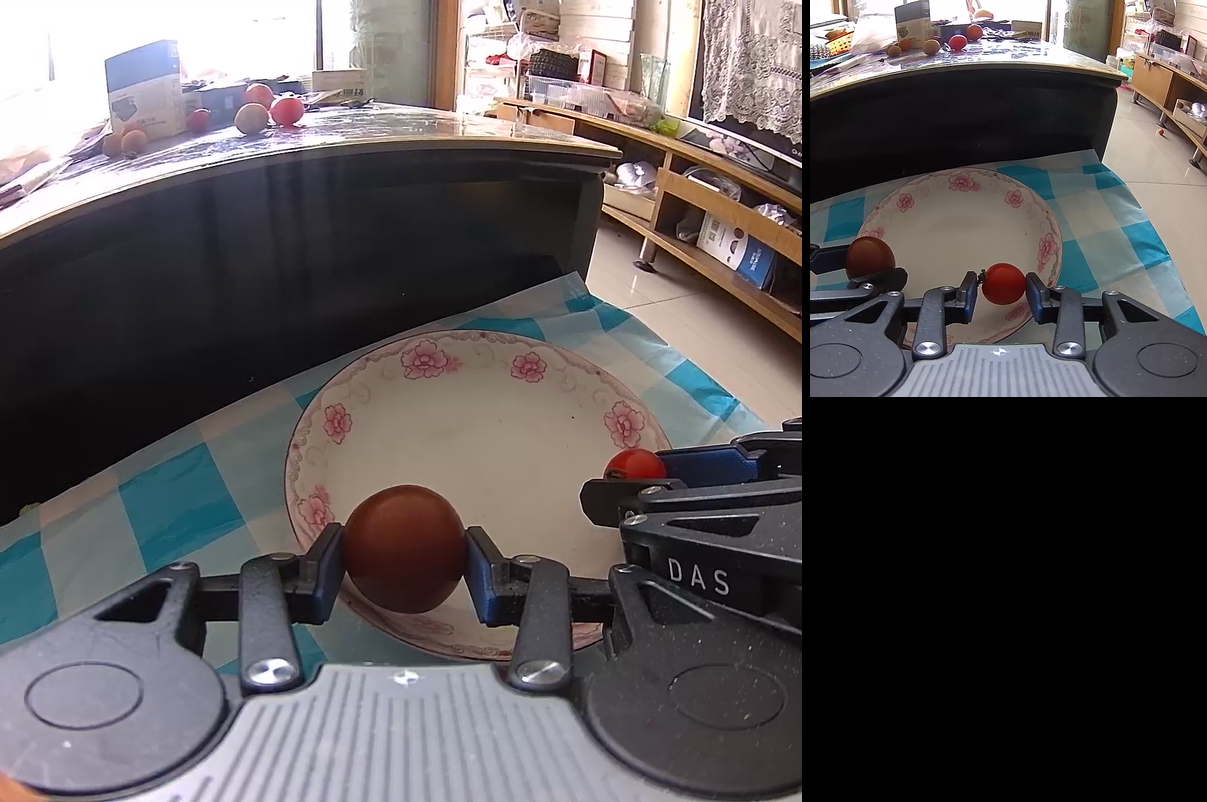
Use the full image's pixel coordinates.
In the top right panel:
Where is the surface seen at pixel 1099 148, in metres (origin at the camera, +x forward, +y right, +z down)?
(0.302, 0.120, -0.068)

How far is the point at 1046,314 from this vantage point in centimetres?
9.2

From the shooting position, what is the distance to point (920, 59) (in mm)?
272

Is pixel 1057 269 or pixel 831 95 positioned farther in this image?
pixel 831 95

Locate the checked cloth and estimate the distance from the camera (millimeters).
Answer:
(1097, 217), 248 millimeters

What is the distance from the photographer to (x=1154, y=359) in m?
0.039

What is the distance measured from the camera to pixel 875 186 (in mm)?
279

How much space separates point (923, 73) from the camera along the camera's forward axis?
213 mm

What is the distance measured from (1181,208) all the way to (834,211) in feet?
3.123

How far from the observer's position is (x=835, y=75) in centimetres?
31.5

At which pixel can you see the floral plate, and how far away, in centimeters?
(967, 224), 23.1 centimeters

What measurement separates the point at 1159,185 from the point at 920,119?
86.0 cm

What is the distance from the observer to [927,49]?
11.60 inches

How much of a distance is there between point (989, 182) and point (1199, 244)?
0.724m

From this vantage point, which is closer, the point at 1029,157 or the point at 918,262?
the point at 918,262

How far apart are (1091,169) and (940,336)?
0.277m

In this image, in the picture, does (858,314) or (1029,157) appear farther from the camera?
(1029,157)

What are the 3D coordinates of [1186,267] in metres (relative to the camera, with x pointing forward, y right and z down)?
(0.523, 0.504, 0.179)

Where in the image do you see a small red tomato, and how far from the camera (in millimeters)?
(1004, 283), 130 millimeters

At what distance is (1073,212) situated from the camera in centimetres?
25.2
